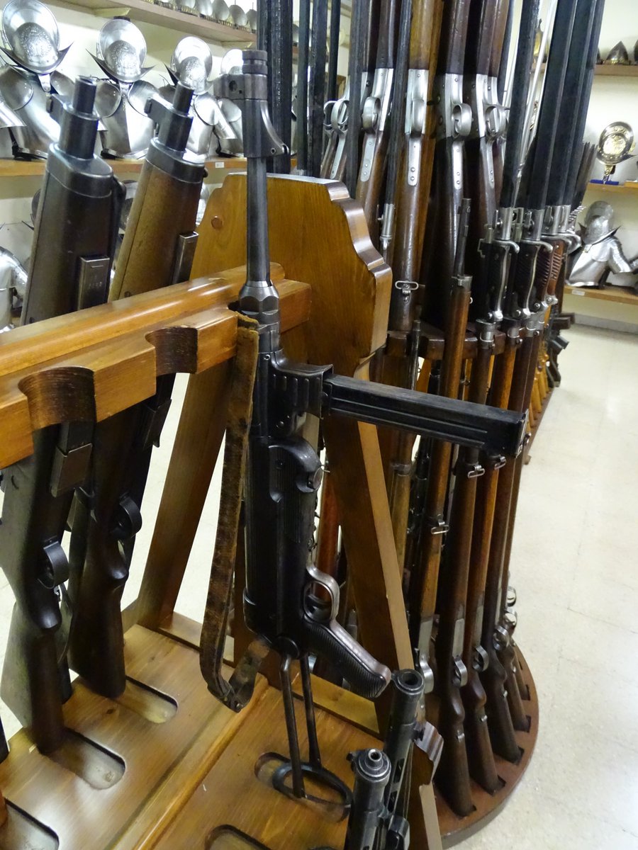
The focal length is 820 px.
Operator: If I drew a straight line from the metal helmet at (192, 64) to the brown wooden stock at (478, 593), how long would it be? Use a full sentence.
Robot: The distance from the metal helmet at (192, 64) to the brown wooden stock at (478, 593) is 2.78 m.
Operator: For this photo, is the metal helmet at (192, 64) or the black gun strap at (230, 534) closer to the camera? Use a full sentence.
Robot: The nearer to the camera, of the metal helmet at (192, 64) and the black gun strap at (230, 534), is the black gun strap.
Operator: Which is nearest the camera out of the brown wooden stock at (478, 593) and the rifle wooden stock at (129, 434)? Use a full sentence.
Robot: Looking at the brown wooden stock at (478, 593) and the rifle wooden stock at (129, 434), what sits nearer the lens is the rifle wooden stock.
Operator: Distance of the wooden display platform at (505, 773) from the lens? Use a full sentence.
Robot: The range from the camera to the wooden display platform at (505, 773) is 1.75 m.
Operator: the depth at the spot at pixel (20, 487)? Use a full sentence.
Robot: The camera sees the spot at pixel (20, 487) at a depth of 0.97 m.
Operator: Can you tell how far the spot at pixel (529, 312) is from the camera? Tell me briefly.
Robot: The spot at pixel (529, 312) sits 1.42 m from the camera.
